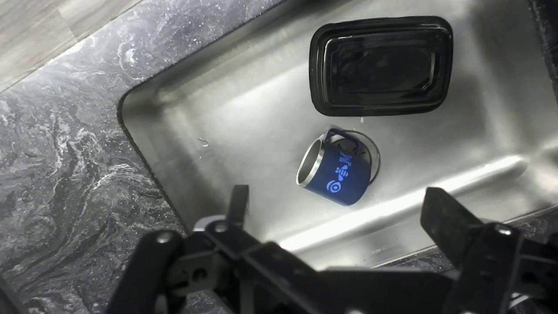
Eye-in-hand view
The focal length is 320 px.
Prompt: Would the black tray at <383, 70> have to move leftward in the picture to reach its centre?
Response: yes

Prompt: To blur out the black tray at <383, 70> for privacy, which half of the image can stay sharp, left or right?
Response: left

